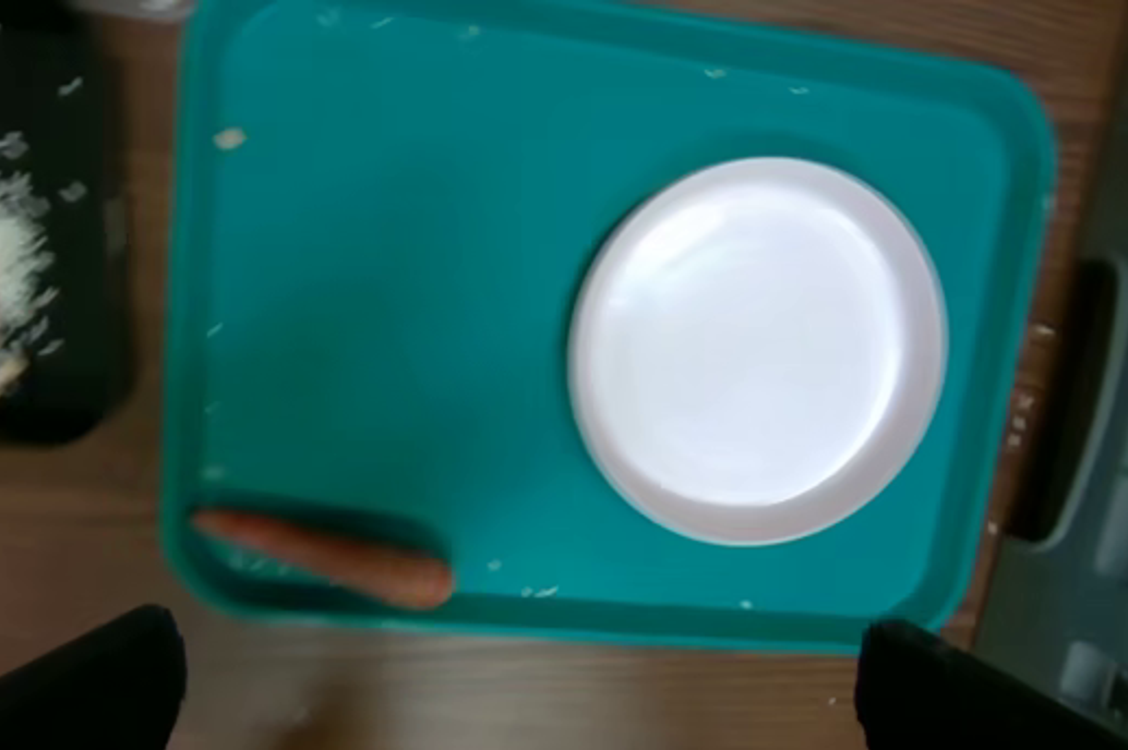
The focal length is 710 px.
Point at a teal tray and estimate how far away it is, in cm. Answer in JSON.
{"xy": [465, 127], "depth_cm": 32.8}
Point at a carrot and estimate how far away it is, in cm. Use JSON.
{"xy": [387, 574], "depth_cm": 33.2}
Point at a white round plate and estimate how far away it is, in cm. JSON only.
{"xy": [762, 325], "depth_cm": 35.4}
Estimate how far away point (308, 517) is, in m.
0.348
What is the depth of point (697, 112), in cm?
33.9
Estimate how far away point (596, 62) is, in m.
0.330
